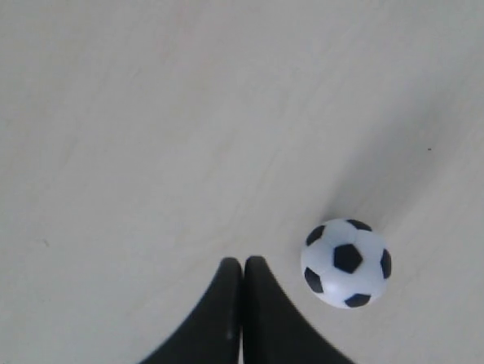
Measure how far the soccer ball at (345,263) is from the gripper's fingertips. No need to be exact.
approx 2 in
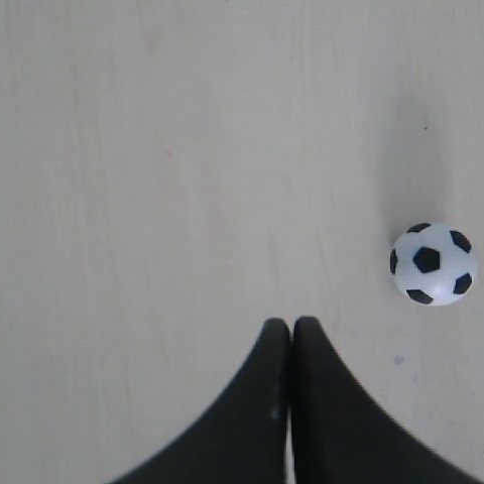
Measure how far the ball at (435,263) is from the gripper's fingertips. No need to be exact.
approx 4 in
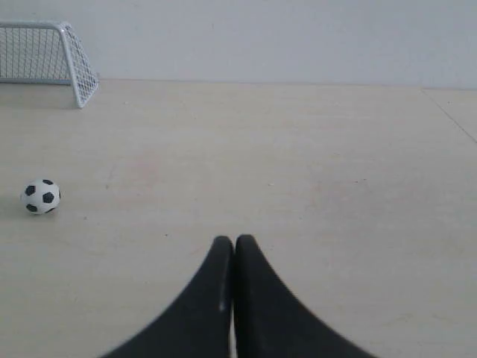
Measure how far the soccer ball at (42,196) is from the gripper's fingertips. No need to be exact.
approx 12 in
